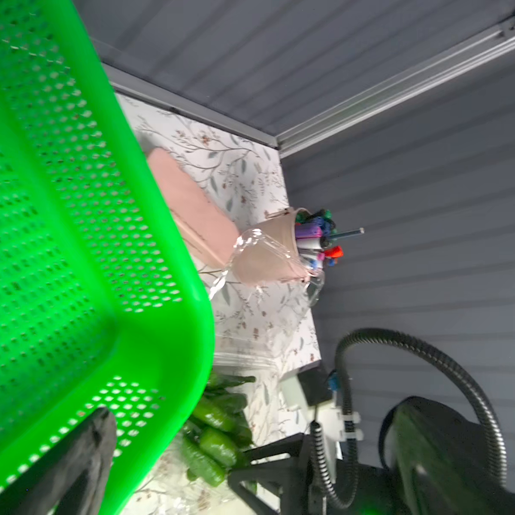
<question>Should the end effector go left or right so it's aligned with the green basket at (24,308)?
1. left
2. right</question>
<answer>1. left</answer>
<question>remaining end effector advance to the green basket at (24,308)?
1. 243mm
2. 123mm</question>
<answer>2. 123mm</answer>
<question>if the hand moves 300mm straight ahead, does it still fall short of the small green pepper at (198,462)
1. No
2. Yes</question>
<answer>1. No</answer>
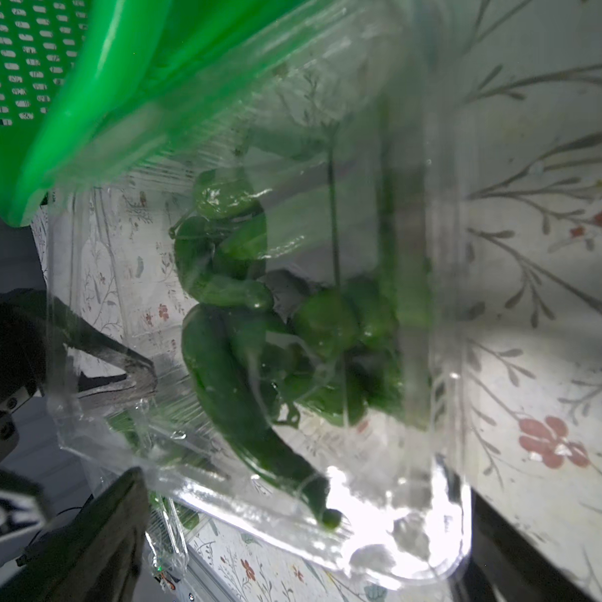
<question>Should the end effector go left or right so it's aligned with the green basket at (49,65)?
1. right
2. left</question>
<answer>2. left</answer>
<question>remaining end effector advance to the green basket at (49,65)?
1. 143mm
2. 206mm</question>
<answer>2. 206mm</answer>
